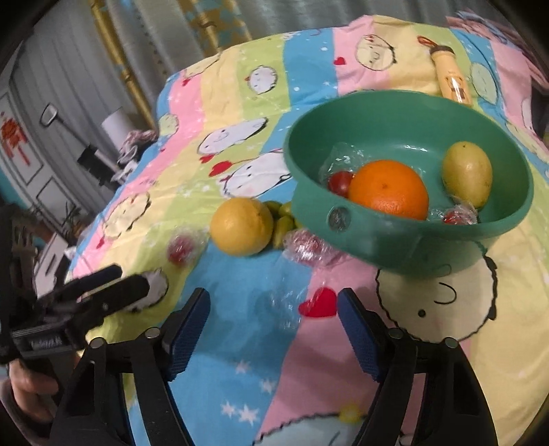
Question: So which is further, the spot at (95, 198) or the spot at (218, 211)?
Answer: The spot at (95, 198)

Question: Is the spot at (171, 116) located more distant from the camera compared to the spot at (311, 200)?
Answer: Yes

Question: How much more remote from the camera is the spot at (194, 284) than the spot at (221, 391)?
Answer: Approximately 0.074 m

